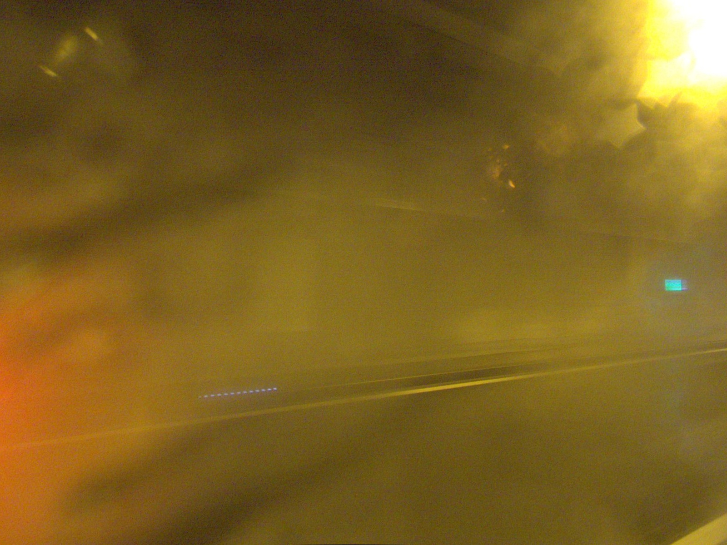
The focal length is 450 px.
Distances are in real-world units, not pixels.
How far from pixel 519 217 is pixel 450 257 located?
83.5 inches

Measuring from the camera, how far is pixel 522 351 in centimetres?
926

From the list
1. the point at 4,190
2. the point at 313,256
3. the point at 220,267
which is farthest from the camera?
the point at 313,256

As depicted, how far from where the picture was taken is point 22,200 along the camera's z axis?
16.5 feet

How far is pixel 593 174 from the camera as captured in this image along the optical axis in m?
10.4

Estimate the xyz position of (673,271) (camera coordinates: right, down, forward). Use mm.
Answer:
(8945, -27, 13157)

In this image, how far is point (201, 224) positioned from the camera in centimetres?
610

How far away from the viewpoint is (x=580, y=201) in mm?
9539

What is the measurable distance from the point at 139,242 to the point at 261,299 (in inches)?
70.0

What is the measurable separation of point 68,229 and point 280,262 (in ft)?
8.86

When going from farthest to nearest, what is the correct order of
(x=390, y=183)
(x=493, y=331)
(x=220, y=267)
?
(x=493, y=331), (x=390, y=183), (x=220, y=267)

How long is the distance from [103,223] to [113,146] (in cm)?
93

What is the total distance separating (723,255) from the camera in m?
14.5

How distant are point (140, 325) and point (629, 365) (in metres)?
8.55

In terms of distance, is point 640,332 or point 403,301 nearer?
point 403,301

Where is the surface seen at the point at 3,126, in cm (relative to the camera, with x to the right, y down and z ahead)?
(-400, -155, 489)

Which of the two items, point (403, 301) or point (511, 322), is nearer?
point (403, 301)

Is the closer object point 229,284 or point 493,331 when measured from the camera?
point 229,284

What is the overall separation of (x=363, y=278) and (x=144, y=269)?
3.32 metres

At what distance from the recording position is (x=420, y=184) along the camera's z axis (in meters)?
8.02

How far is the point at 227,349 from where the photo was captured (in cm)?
656

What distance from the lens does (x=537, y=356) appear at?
30.6ft

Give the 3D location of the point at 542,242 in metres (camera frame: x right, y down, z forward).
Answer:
(3.93, -0.64, 9.93)
